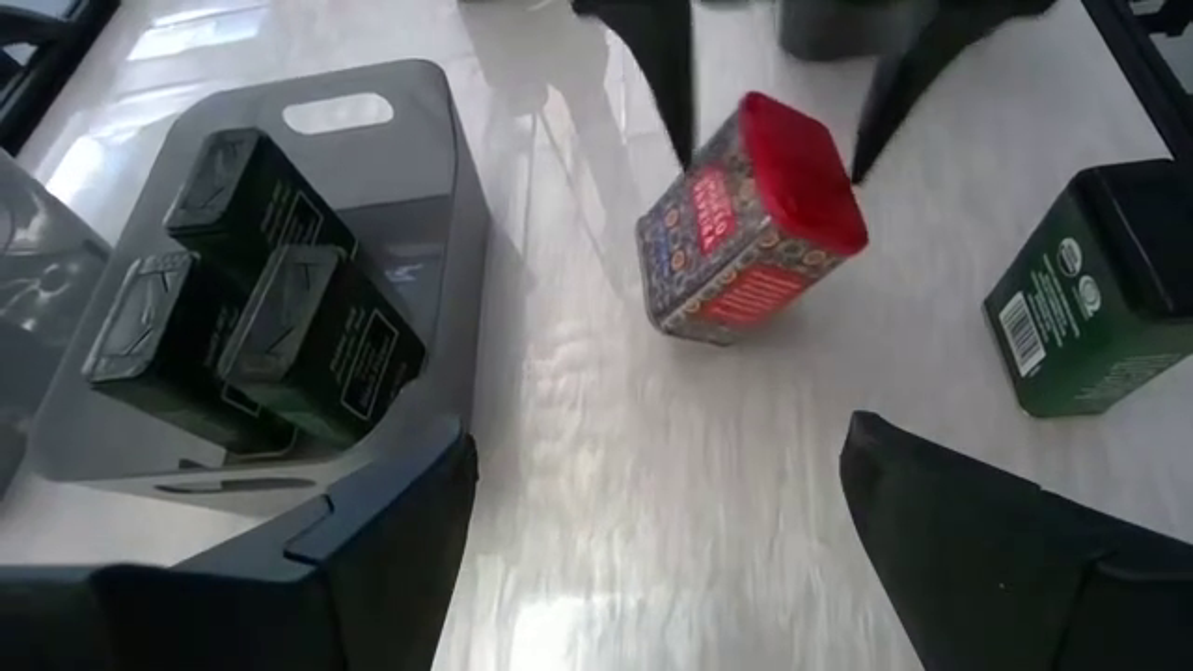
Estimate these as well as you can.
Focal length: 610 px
Q1. Actual length of the red-capped tin at column 755, row 232, please. Give it in centimeters. Number only.
A1. 9.6

Q2. Would a 10 cm slot accommodate the red-capped tin at column 755, row 232 widthwise? Return a boolean.
A2. True

Q3. Looking at this photo, what's the depth of the green tin at column 1091, row 280? Give it in centimeters. Number only.
A3. 19.4

